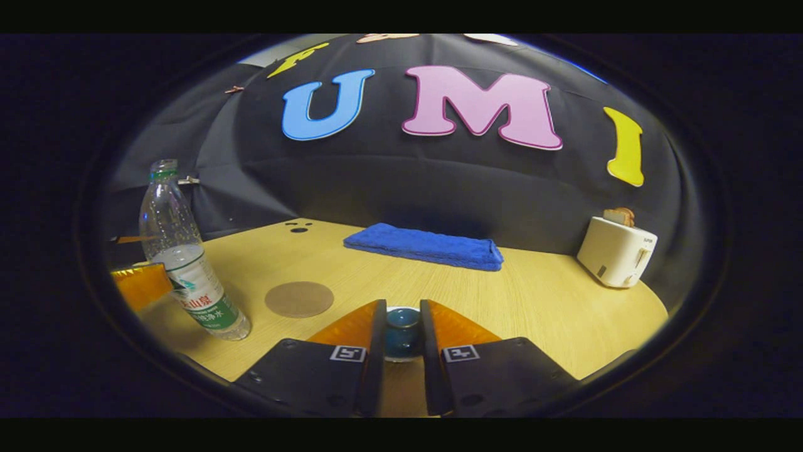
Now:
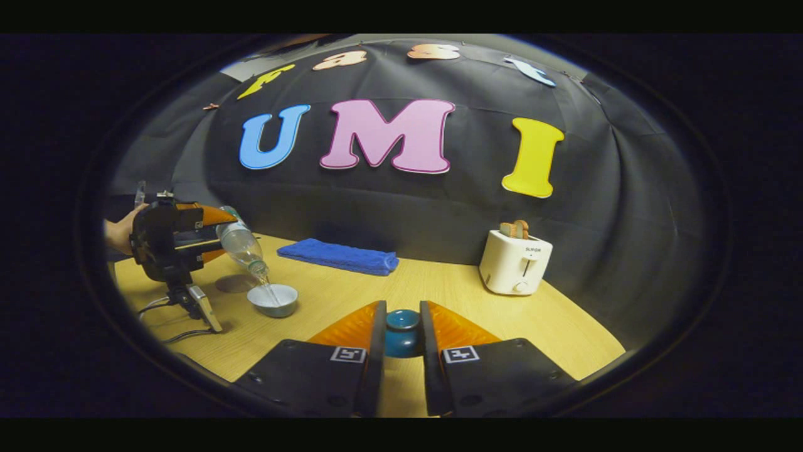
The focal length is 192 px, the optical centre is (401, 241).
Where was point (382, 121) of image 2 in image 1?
[477, 88]
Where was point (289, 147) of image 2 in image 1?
[354, 112]
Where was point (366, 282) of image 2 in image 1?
[480, 280]
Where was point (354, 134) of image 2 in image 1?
[445, 98]
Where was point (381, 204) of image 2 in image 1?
[483, 185]
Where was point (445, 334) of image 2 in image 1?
on the gripper
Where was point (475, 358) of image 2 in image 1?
on the gripper
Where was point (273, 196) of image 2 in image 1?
[328, 171]
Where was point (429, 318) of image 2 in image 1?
on the gripper
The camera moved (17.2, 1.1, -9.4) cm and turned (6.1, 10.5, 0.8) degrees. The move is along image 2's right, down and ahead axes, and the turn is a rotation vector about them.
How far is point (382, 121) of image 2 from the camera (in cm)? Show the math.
In image 1: (477, 88)
Lens distortion: too large to triangulate
Estimated depth ≈ 42.8 cm
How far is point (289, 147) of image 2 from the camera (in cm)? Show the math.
In image 1: (354, 112)
Lens distortion: too large to triangulate
Estimated depth ≈ 48.6 cm
